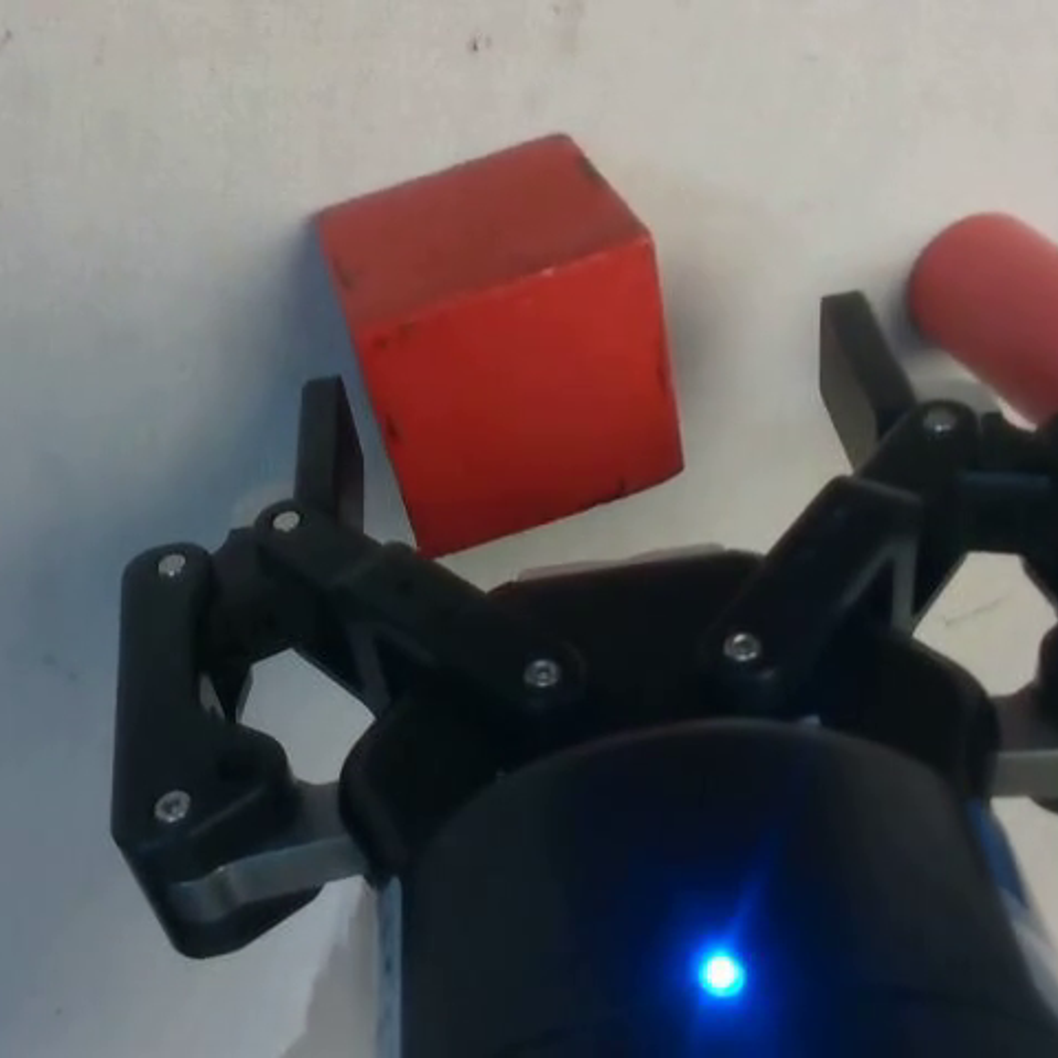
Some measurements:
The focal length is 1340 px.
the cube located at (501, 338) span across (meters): 0.049
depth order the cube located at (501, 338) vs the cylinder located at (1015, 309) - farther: cylinder
